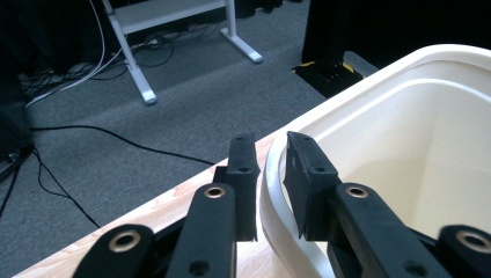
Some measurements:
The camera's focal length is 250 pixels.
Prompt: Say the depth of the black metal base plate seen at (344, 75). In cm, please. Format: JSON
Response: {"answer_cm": 155.9}

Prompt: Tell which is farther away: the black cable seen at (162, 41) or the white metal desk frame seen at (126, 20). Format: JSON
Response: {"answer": "black cable"}

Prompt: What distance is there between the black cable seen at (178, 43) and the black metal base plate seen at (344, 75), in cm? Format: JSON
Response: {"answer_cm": 119.7}

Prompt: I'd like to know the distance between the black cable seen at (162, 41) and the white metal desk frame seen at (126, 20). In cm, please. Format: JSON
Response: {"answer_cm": 42.7}

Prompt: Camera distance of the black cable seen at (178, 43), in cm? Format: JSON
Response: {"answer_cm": 186.6}

